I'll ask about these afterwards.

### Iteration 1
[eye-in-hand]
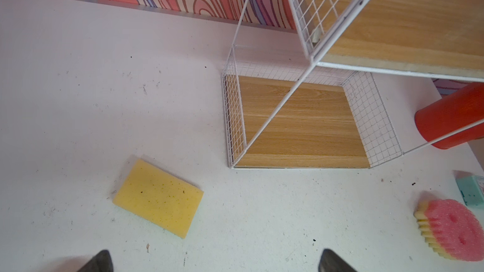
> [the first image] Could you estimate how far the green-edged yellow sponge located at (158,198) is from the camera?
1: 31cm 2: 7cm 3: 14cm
1

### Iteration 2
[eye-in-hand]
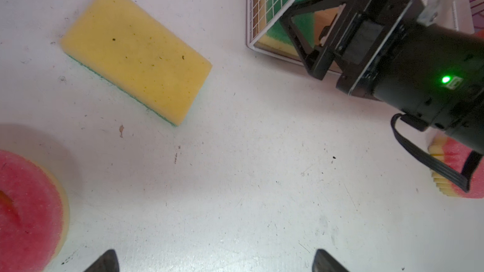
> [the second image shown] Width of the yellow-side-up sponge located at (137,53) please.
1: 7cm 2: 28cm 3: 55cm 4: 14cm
1
